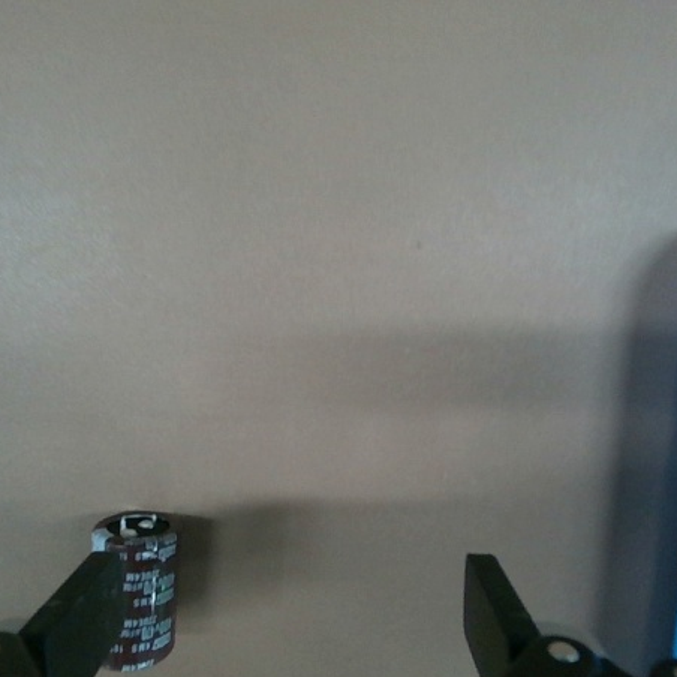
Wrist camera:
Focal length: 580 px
the capacitor near (143,538) lateral offset from jaws (millimeters; count right as positive): -52
remaining gripper advance to the capacitor near (143,538) (millimeters): 29
the capacitor near (143,538) up/down offset (gripper frame) (millimeters; positive means down): -2
